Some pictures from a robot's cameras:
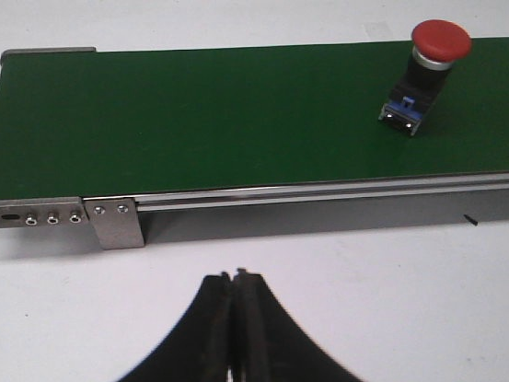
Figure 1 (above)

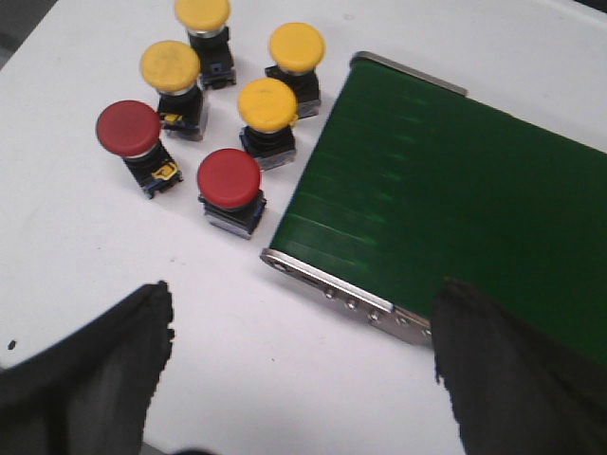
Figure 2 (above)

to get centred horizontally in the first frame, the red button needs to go left.
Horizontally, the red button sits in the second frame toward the left.
